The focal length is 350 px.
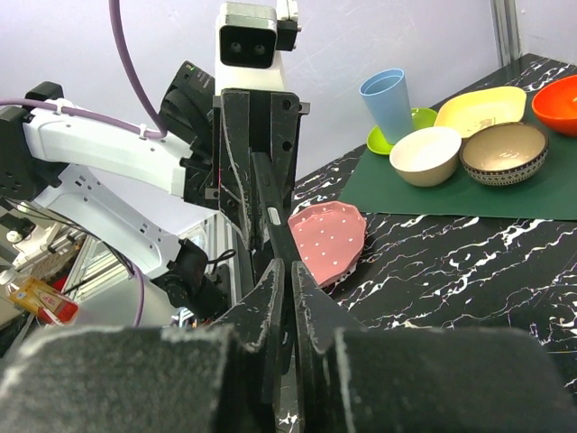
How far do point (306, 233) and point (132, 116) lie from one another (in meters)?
0.434

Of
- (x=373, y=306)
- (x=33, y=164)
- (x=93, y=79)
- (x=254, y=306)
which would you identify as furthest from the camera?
(x=93, y=79)

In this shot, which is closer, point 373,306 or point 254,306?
point 254,306

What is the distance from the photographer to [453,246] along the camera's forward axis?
50.3cm

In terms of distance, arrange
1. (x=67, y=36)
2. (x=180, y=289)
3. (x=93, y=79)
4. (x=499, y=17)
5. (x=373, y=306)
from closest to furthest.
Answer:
(x=373, y=306)
(x=180, y=289)
(x=67, y=36)
(x=93, y=79)
(x=499, y=17)

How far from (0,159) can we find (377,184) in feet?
1.863

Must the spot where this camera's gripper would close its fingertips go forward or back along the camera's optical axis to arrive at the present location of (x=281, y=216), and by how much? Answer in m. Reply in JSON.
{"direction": "forward", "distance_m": 0.040}

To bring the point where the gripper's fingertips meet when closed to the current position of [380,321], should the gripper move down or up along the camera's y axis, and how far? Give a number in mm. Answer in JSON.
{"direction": "down", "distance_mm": 118}

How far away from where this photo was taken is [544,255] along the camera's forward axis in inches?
17.03

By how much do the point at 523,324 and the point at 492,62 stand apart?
2.124 feet

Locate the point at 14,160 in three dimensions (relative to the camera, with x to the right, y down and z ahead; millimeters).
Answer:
(-313, -68, 393)

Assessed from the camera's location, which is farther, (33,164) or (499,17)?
(499,17)

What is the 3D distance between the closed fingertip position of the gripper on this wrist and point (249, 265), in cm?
56.9

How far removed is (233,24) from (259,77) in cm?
4.6

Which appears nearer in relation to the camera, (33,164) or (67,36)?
(33,164)

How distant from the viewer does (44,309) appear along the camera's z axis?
0.830m

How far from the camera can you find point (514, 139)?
1.734 feet

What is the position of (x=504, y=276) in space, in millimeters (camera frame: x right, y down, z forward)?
(266, 70, 438)

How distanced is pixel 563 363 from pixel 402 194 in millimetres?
620

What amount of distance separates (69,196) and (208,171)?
211 millimetres

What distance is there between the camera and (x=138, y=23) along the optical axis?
631 mm

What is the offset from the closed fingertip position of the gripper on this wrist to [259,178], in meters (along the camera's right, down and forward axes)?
(-0.019, -0.046, 0.076)

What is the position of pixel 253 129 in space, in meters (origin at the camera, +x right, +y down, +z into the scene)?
(-0.031, -0.073, 0.282)

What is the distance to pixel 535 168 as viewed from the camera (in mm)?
477

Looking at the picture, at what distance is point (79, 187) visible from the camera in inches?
18.18

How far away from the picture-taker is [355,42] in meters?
0.719

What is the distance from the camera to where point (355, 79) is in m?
0.763
